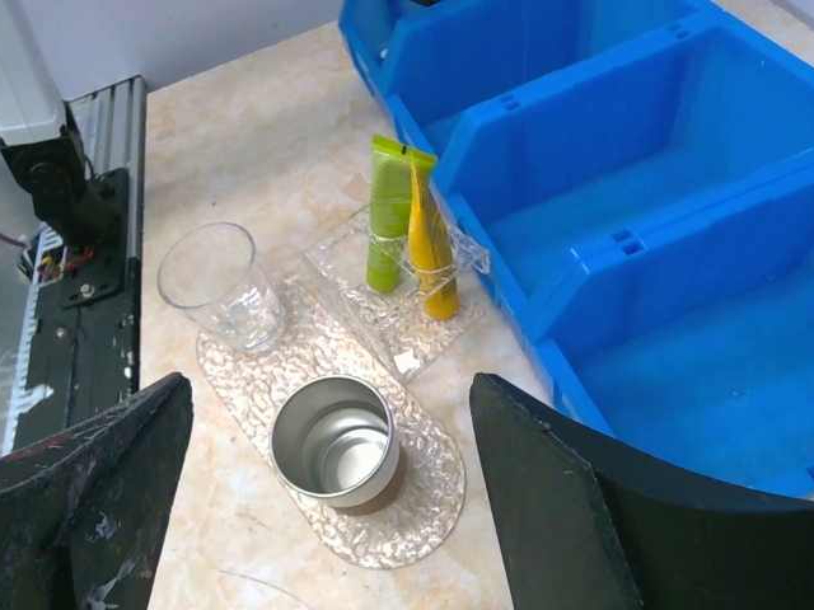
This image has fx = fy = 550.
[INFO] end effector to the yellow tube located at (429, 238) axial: 19.2 centimeters
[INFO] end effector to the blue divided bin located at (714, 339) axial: 15.1 centimeters
